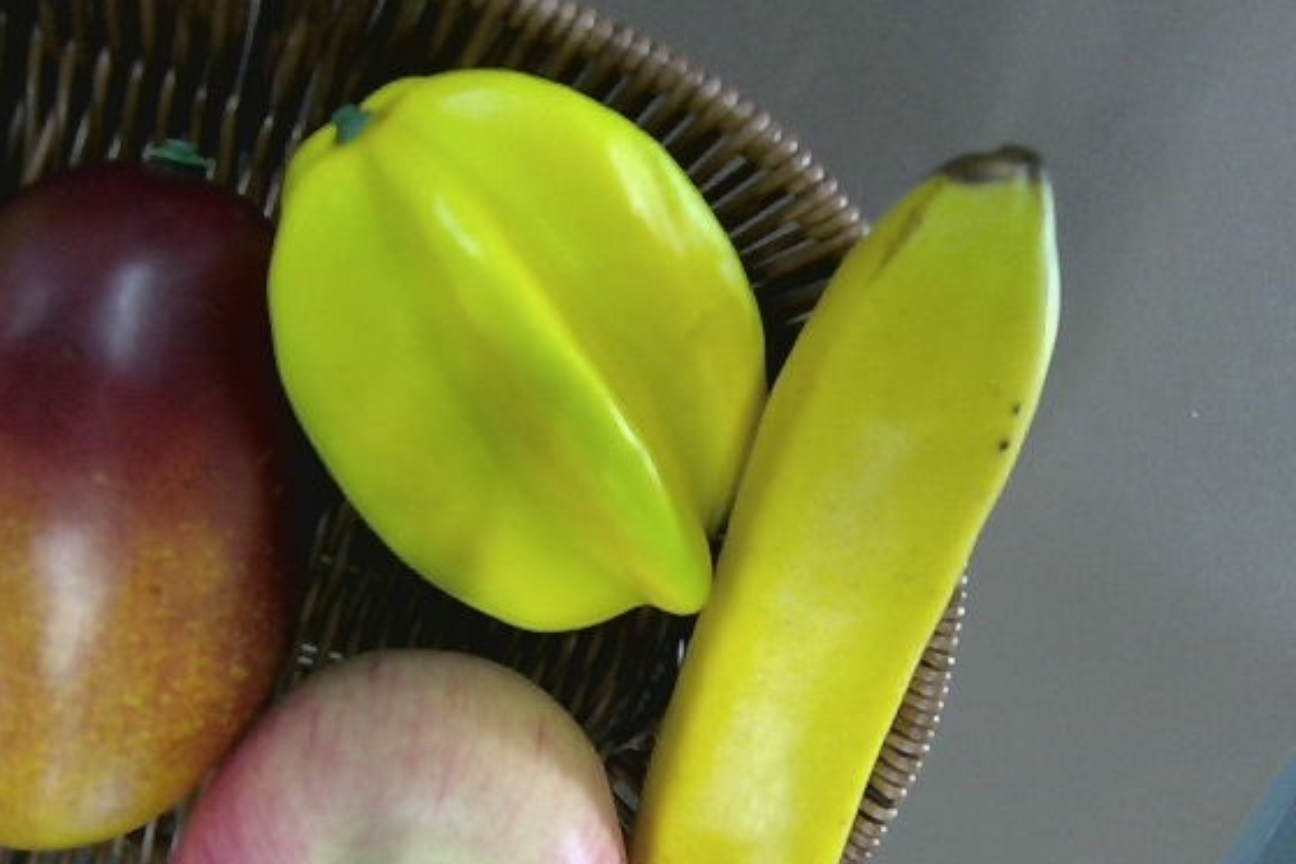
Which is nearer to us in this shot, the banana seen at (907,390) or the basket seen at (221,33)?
The banana
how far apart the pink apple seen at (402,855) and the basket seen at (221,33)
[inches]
5.4 in
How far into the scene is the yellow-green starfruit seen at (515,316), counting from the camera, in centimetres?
13.7 cm
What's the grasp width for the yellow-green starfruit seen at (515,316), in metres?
0.076 m
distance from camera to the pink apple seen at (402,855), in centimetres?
16.4 cm
